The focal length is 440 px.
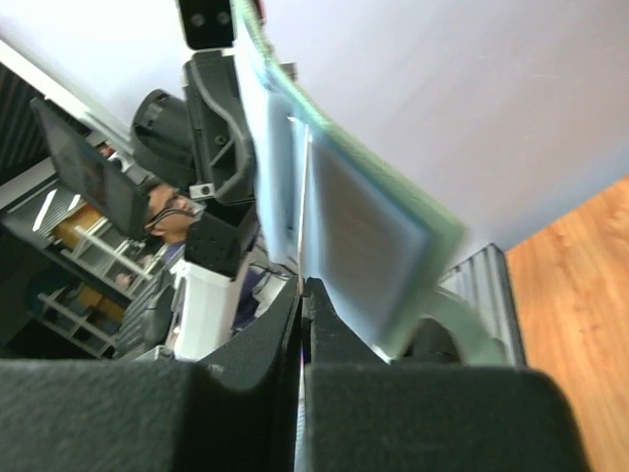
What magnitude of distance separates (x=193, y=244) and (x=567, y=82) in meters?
0.526

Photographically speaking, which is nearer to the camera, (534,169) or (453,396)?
(453,396)

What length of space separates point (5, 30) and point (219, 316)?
0.641 meters

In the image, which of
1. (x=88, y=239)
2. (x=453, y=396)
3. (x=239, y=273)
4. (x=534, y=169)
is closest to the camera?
(x=453, y=396)

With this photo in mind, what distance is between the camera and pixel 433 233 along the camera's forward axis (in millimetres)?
117

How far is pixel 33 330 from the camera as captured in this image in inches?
171.34

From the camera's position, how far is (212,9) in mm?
301

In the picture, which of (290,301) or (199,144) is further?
(199,144)

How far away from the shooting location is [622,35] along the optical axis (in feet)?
1.751

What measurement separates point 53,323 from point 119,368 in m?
5.247

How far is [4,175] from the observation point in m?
4.198

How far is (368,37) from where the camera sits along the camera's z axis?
60.0cm

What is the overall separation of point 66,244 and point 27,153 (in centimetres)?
99.0

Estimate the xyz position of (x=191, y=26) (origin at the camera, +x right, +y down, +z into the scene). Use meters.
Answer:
(-0.085, -0.145, 0.303)

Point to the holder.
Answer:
(355, 228)

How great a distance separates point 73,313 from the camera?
455.2cm

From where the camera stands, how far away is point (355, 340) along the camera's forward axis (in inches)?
3.60

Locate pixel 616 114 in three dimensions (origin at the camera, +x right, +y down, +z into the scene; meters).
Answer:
(0.411, -0.165, 0.584)
